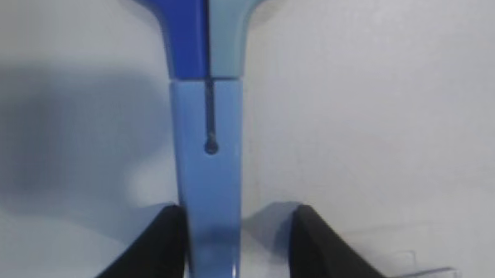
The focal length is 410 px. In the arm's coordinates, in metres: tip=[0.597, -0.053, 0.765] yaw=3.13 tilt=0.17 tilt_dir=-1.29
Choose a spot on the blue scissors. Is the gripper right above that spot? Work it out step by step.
Blue scissors: pixel (202, 12)
Spot straight below the gripper: (237, 235)
Gap right in the image: about -0.010 m
Gap up in the image: about 0.063 m
Image right, in the arm's axes = (cos(yaw), sin(yaw)) = (cos(3.13), sin(3.13)) = (-1.000, 0.012)
Image up, in the arm's axes = (-sin(yaw), cos(yaw)) = (-0.012, -1.000)
Move = gap right * image right + gap up * image up = -0.010 * (-1.000, 0.012) + 0.063 * (-0.012, -1.000) = (0.009, -0.063) m
New position = tip + move = (0.597, -0.053) + (0.009, -0.063) = (0.606, -0.116) m
Length of the move = sqrt(0.009^2 + (-0.063)^2) = 0.064 m
Lined up (within 0.02 m)? 0.064 >= 0.02, so no
